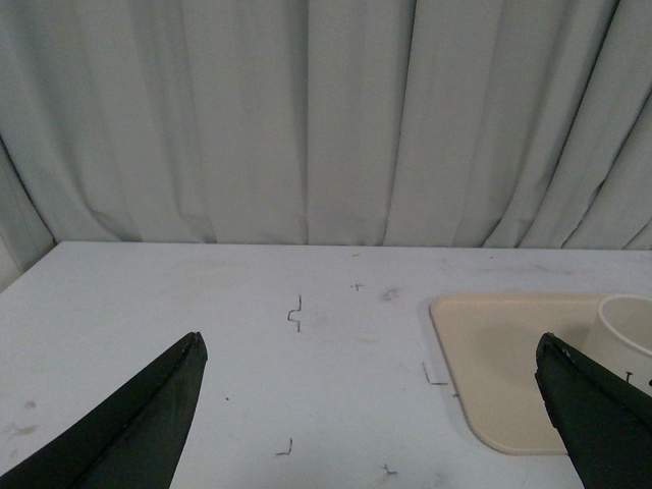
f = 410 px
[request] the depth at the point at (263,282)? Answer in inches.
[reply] 22.3 in
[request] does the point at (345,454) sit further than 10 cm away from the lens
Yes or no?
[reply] Yes
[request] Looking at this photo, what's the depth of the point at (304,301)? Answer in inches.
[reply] 21.1 in
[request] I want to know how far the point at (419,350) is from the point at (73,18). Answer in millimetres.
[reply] 544 mm
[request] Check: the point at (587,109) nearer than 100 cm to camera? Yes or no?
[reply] Yes
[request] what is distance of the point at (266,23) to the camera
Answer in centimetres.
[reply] 45.8 cm
